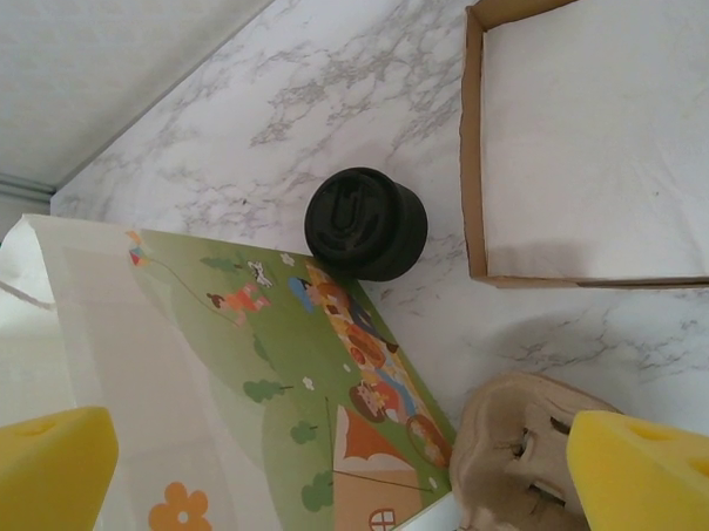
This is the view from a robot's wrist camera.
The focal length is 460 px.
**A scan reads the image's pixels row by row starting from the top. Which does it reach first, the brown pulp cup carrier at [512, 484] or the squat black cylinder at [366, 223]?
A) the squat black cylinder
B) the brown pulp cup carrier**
A) the squat black cylinder

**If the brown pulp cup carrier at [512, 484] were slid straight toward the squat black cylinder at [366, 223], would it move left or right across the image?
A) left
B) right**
A) left

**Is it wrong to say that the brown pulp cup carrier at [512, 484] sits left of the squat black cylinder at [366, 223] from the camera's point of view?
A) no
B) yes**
B) yes

